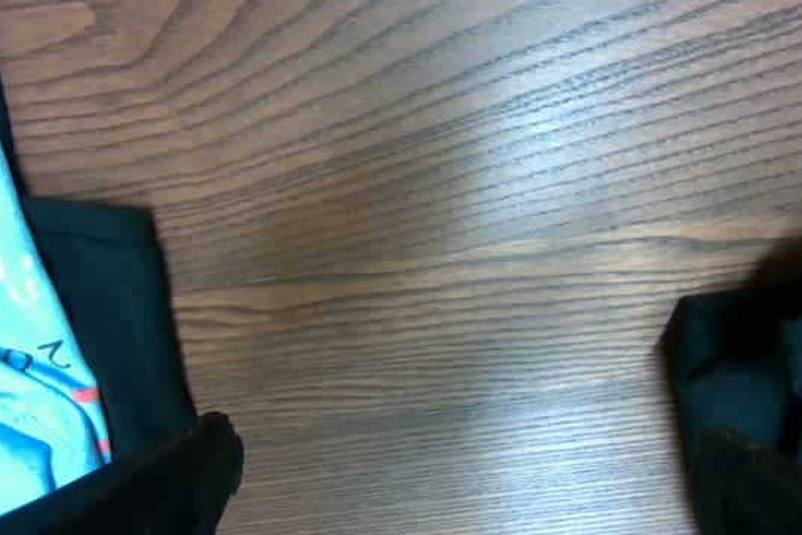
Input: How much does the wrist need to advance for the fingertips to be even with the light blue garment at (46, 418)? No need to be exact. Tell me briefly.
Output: 3 in in the pointing direction.
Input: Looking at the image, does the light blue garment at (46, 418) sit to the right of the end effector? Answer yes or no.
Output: No.
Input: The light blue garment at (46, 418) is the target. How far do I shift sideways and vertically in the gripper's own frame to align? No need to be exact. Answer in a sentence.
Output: Move the gripper 7 in to the left and 3 in down.
